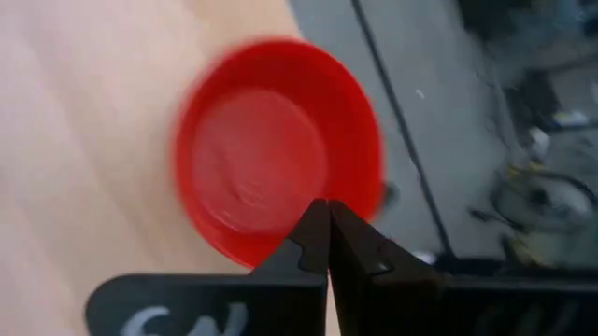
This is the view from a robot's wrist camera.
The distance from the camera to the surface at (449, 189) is 1.740 m.
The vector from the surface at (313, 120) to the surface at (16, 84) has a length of 0.162 m.
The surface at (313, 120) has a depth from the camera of 0.207 m.
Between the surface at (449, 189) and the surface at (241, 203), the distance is 1.797 m.
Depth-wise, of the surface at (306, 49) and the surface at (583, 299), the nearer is the surface at (583, 299).
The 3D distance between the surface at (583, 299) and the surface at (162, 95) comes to 0.202 m.
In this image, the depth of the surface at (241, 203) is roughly 0.189 m.
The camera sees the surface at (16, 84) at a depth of 0.150 m.
